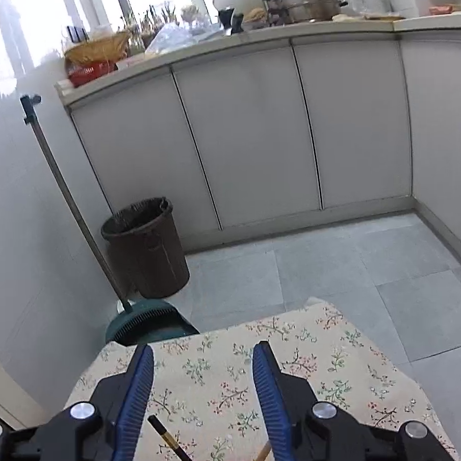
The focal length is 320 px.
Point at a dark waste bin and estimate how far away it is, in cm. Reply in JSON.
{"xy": [142, 234], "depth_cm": 96.1}
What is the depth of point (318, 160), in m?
1.028
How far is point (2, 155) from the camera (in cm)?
64.9
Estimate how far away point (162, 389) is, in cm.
47.8
